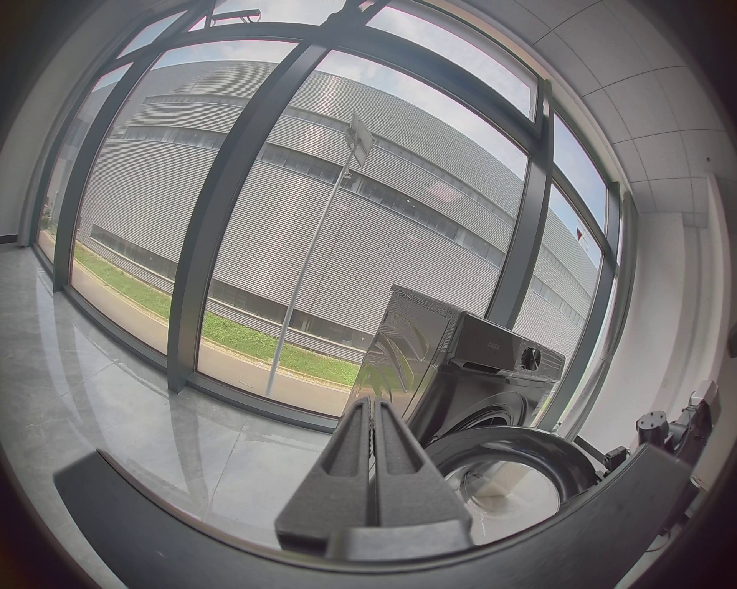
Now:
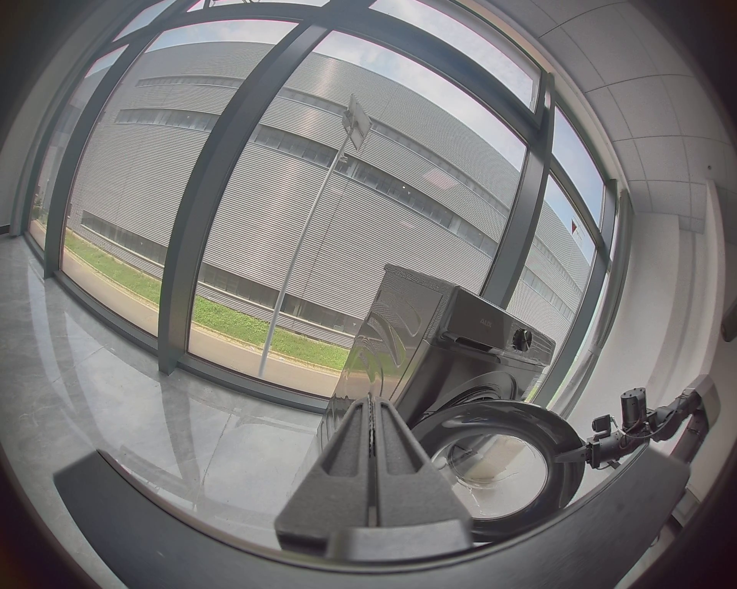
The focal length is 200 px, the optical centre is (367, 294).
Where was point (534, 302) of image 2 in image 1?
[543, 310]
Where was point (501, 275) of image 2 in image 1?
[509, 287]
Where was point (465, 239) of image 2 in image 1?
[471, 250]
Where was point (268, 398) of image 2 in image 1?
[277, 413]
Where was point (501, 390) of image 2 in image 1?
[510, 408]
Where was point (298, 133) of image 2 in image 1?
[303, 151]
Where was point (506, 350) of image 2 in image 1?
[515, 371]
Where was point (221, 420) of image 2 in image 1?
[230, 439]
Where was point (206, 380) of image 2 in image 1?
[215, 395]
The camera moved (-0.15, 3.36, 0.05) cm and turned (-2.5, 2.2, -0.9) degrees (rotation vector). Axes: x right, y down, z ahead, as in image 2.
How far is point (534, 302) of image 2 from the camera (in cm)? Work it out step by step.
Match in image 1: (543, 310)
Lens distortion: too large to triangulate
Depth ≈ 118.2 cm
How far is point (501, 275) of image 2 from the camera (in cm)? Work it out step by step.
Match in image 1: (509, 287)
Lens distortion: too large to triangulate
Depth ≈ 98.6 cm
